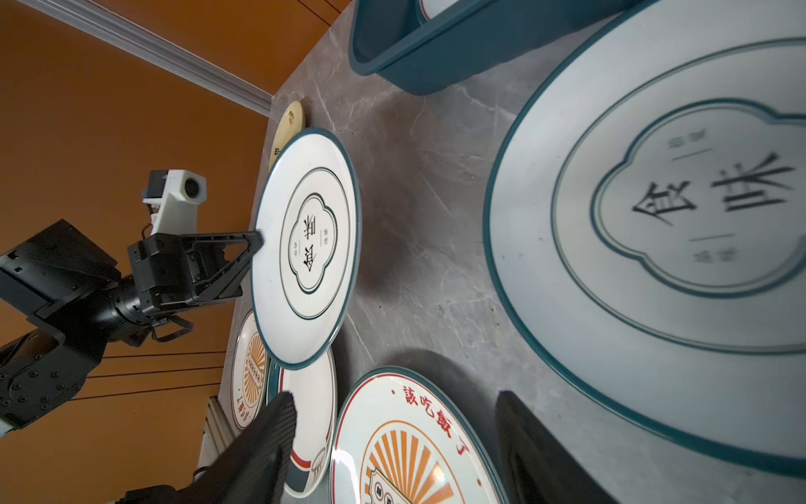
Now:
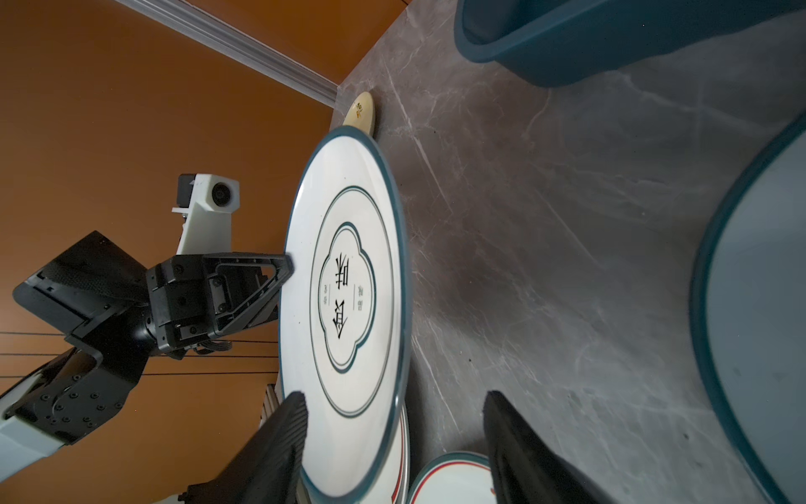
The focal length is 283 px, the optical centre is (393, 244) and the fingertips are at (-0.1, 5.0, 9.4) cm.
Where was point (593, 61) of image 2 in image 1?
[442, 76]
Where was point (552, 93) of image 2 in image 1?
[426, 100]
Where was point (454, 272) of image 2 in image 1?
[369, 243]
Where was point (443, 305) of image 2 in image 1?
[362, 272]
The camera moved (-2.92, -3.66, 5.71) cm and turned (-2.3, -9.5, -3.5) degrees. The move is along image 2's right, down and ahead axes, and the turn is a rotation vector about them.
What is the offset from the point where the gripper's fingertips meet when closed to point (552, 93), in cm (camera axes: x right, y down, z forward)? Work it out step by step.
Same point in image 1: (426, 100)
Lens distortion: small
Without the rotation = (426, 100) rotated by (2.3, 9.5, 3.5) degrees = (486, 84)
Shift in x = 486 - 552 = -66 px
Pixels from centre = 486 - 393 = 93 px
Depth = (focal length * move right - pixels from centre * move ahead) / shift = (283 * (-2.92) - 93 * 5.71) / (-66) = (-826.36 - 531.03) / (-66) = -1357.39 / (-66) = 20.6 cm
Right of the camera: about 11.6 cm
Down from the camera: about -10.3 cm
From the fingertips = (right, down, depth) - fingertips = (11.6, -10.3, 20.6) - (-0.1, 5.0, 9.4) = (11.7, -15.3, 11.2) cm
Between the fingers? no
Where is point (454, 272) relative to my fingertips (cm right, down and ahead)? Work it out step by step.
Same point in image 1: (369, 243)
Lens distortion: small
Without the rotation = (369, 243) rotated by (2.3, 9.5, 3.5) degrees = (416, 232)
Shift in y = 232 - 272 = -40 px
Pixels from centre = 232 - 244 = -12 px
Depth = (focal length * move down - pixels from centre * move ahead) / shift = (283 * (-3.66) - (-12) * 5.71) / (-40) = (-1035.78 - (-68.52)) / (-40) = -967.26 / (-40) = 24.2 cm
Right of the camera = (x - centre x) * depth / focal length = (454 - 393) * 24.2 / 283 = 5.2 cm
Down from the camera = (y - centre y) * depth / focal length = (272 - 244) * 24.2 / 283 = 2.4 cm
From the fingertips = (right, down, depth) - fingertips = (5.2, 2.4, 24.2) - (-0.1, 5.0, 9.4) = (5.3, -2.6, 14.8) cm
Between the fingers? no
